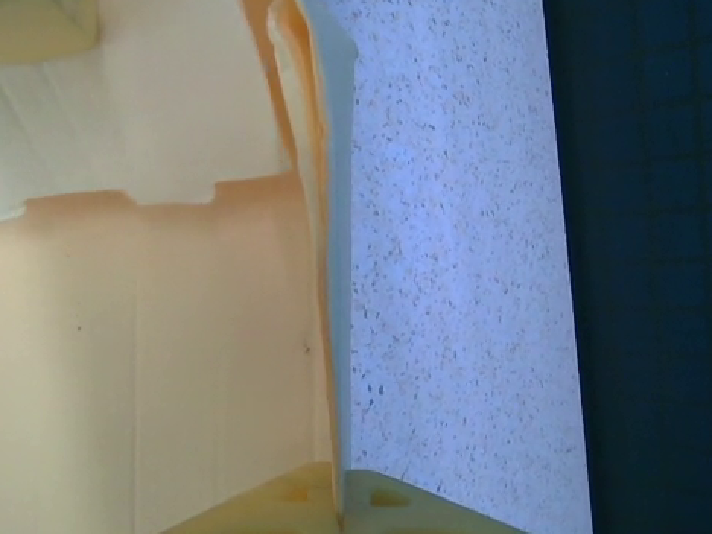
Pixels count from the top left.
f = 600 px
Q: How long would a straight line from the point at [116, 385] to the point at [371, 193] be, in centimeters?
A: 16.1 centimetres.
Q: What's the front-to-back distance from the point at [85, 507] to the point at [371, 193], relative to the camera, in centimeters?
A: 13.4 centimetres.
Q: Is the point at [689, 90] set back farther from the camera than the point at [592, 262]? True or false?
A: False.
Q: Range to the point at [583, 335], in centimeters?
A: 50.1 centimetres.
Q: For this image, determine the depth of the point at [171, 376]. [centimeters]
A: 14.2 centimetres.
